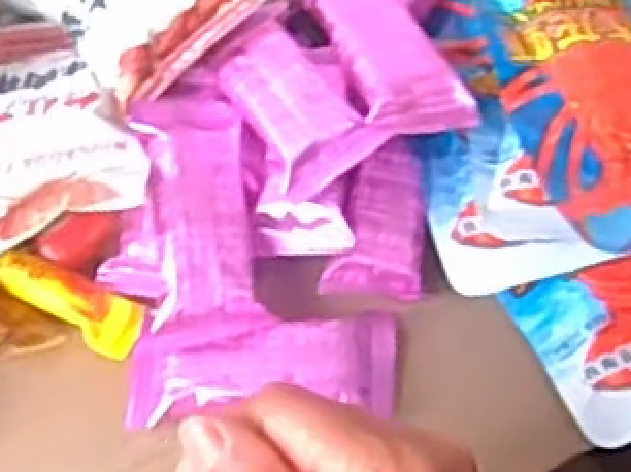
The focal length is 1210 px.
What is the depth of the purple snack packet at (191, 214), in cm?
46.2
